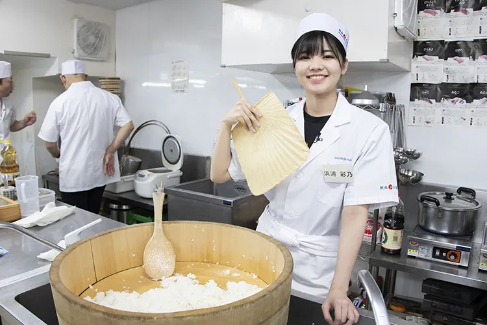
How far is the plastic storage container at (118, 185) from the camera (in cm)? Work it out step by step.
Opposite edges: (105, 188), (134, 182)
True size ≈ 23.8 cm
Apparent size = √((134 − 105)² + (188 − 182)²) = 30 px
Focal length ≈ 390 px
Distance = focal length × true size / apparent size = 390 × 23.8 / 30 = 309.4 cm
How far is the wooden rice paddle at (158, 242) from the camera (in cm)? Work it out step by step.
Opposite edges: (159, 189), (159, 280)
True size ≈ 23.6 cm
Apparent size = 280 − 189 = 91 px
Distance = focal length × true size / apparent size = 390 × 23.6 / 91 = 101.1 cm
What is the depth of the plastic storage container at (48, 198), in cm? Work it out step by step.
Opposite edges: (40, 187), (40, 210)
True size ≈ 12.0 cm
Apparent size = 210 − 187 = 23 px
Distance = focal length × true size / apparent size = 390 × 12.0 / 23 = 203.5 cm
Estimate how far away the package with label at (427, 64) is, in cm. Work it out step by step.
Opposite edges: (427, 40), (427, 83)
True size ≈ 23.4 cm
Apparent size = 83 − 40 = 43 px
Distance = focal length × true size / apparent size = 390 × 23.4 / 43 = 212.2 cm
